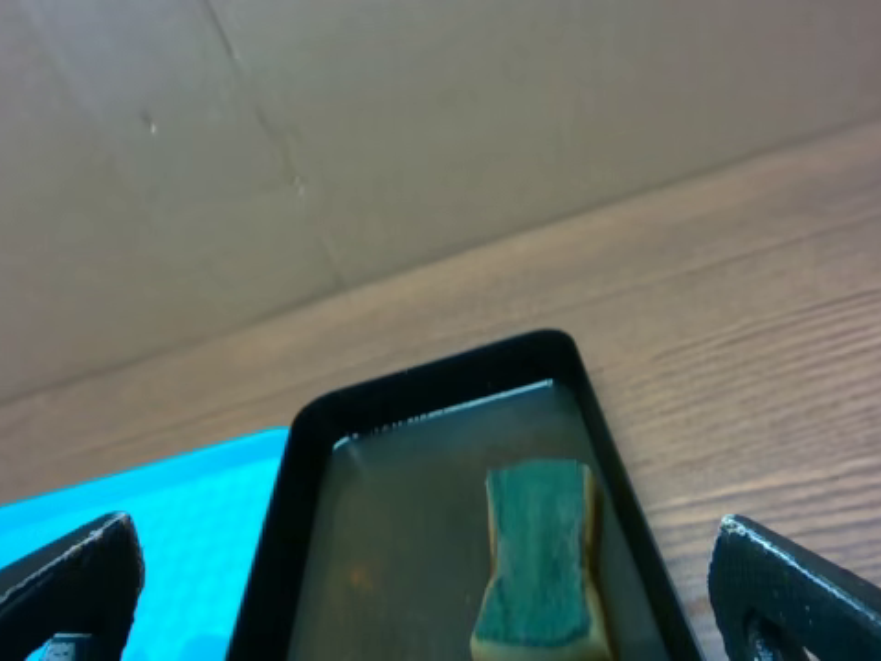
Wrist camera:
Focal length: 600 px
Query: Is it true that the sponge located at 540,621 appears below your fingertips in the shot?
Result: Yes.
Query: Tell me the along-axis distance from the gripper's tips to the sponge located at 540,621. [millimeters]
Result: 88 mm.
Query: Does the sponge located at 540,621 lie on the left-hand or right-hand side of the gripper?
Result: Right.
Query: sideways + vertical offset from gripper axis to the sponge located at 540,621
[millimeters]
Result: 45 mm right, 125 mm down.
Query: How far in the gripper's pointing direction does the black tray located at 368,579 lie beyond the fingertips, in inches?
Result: 6.1 in.
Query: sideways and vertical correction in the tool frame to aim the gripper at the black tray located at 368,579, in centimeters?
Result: 2.9 cm left, 17.7 cm down.
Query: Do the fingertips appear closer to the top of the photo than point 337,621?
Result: Yes.
